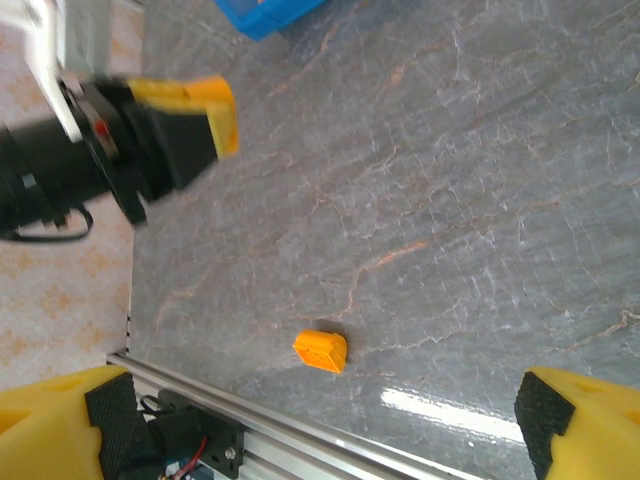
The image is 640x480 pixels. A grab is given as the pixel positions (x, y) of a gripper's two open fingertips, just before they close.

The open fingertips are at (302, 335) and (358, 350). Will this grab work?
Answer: Yes

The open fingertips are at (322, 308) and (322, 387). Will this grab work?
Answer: Yes

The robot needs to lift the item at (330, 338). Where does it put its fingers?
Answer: [[328, 377], [329, 320]]

